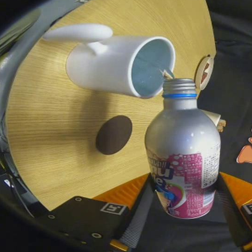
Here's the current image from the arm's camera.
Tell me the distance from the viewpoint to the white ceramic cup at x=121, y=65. Approx. 0.123 metres
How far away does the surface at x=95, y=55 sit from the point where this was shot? Approx. 0.132 metres
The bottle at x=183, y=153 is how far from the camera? Approx. 0.101 metres
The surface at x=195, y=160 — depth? Approx. 0.100 metres
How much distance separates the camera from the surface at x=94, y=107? Approx. 0.224 metres
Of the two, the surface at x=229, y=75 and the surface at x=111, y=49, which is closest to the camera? The surface at x=111, y=49
